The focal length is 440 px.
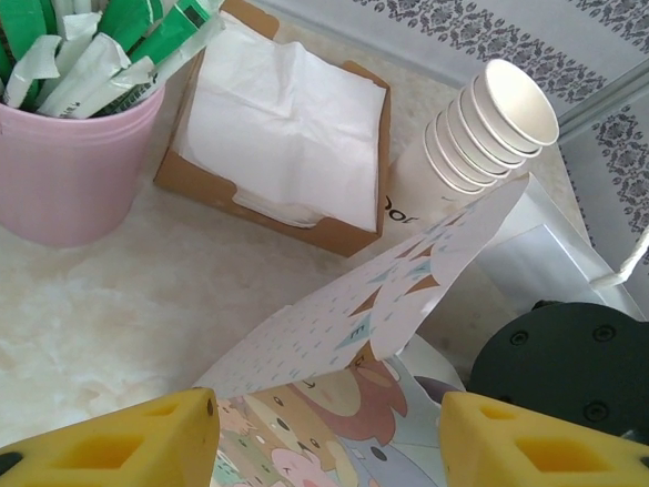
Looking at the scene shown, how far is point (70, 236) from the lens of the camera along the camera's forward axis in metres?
0.317

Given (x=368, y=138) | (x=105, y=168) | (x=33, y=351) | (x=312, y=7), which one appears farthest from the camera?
(x=312, y=7)

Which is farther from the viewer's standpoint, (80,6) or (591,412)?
(80,6)

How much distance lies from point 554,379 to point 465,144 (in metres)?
0.284

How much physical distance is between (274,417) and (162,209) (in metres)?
0.255

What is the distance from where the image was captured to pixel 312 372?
0.470 feet

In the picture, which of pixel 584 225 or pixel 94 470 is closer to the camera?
pixel 94 470

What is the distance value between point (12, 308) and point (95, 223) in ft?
0.260

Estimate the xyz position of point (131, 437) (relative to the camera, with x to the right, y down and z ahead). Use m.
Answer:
(-0.032, 0.032, 0.070)

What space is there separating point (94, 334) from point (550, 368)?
0.300m

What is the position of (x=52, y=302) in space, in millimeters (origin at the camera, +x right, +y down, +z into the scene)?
(-195, 42, 310)

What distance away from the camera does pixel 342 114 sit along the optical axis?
1.542 ft

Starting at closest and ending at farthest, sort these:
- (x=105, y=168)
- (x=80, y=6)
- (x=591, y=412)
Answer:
(x=591, y=412)
(x=80, y=6)
(x=105, y=168)

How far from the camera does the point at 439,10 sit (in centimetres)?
61.1

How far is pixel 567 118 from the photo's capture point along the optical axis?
847mm

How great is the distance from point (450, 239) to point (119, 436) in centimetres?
12.9

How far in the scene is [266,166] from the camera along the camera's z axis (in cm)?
39.0

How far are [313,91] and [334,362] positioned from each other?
1.236ft

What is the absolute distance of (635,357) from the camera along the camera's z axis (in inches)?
4.79

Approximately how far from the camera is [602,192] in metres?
0.796

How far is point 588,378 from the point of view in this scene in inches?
4.95

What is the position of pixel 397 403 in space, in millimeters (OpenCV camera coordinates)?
(20, 44, 120)
